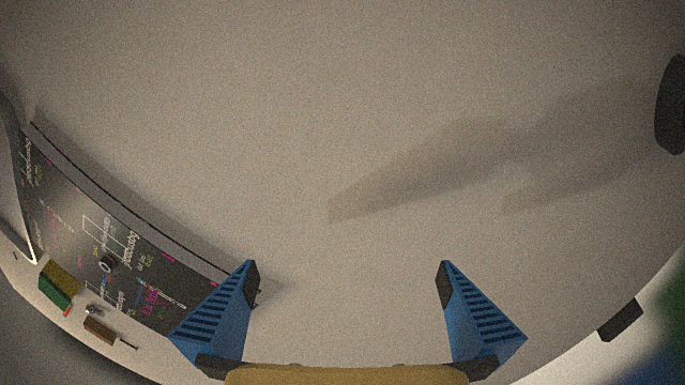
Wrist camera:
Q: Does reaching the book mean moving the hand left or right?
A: left
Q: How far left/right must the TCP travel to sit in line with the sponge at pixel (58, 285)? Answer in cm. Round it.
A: left 35cm
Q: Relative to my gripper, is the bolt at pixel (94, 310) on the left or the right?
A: left
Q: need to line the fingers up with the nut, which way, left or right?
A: left
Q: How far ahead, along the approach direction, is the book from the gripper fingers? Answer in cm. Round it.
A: 1cm
